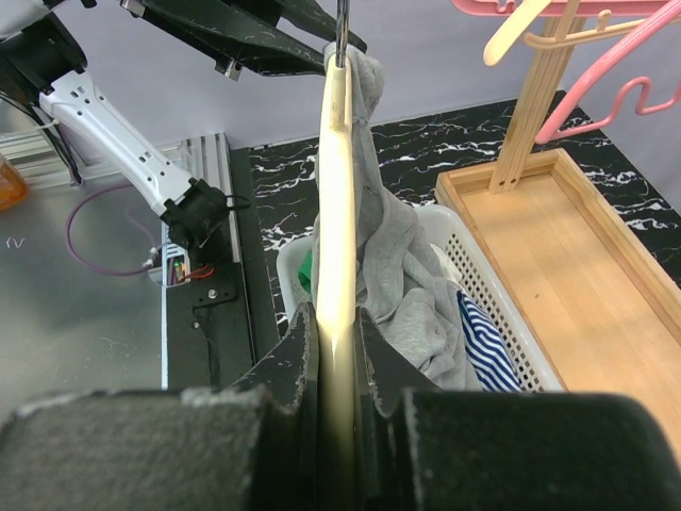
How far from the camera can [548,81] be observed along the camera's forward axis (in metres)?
0.564

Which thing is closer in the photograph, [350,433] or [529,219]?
[350,433]

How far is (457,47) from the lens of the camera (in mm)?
839

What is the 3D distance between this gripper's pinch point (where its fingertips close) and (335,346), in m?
0.034

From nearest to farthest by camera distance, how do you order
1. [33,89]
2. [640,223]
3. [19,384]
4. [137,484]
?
[137,484], [33,89], [19,384], [640,223]

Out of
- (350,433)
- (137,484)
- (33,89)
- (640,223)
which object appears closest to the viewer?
(137,484)

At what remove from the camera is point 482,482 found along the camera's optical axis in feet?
0.097

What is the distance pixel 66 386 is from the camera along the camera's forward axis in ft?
1.906

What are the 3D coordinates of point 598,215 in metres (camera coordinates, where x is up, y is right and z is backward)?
(0.072, 0.413, -0.673)

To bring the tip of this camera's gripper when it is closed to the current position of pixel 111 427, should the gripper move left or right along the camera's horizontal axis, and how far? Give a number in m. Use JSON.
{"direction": "left", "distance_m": 0.017}

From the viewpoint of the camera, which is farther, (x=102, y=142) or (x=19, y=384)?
(x=19, y=384)

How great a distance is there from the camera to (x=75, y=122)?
502 millimetres

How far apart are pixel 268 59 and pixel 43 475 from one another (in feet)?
0.881

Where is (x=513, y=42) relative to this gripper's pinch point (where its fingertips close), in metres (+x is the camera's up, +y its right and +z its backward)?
(0.182, 0.128, -0.159)

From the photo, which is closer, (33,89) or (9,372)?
(33,89)

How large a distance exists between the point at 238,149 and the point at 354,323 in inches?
31.86

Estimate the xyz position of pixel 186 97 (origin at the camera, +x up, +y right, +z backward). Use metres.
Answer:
(0.314, -0.305, -0.799)

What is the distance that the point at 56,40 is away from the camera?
19.09 inches

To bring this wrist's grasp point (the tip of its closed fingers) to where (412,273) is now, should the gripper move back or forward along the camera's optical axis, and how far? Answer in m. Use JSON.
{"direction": "forward", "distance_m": 0.282}

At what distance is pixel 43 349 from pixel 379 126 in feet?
2.338

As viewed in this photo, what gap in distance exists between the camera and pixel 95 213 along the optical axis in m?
0.764

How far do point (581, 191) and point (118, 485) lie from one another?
2.626 ft

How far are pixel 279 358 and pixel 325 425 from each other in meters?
0.022

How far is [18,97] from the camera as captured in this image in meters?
0.490

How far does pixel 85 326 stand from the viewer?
63.6 centimetres

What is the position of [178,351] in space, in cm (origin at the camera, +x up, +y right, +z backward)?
(-13.3, -24.1, -60.0)

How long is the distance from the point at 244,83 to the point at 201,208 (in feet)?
1.150
